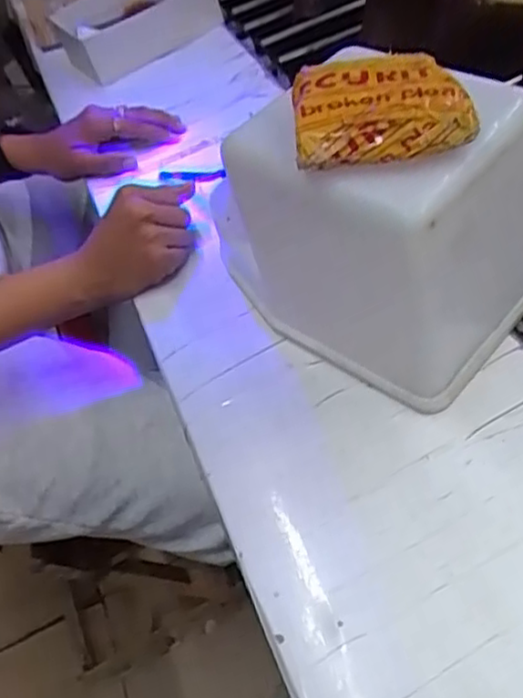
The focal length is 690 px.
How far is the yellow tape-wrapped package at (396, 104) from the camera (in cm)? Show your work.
Endpoints: (294, 123), (474, 105)
Actual size ≈ 9.9 cm
Apparent size = √((474 - 294)² + (123 - 105)²) = 181 px
Depth = focal length · actual size / apparent size = 690 · 9.9 / 181 = 37.7 cm
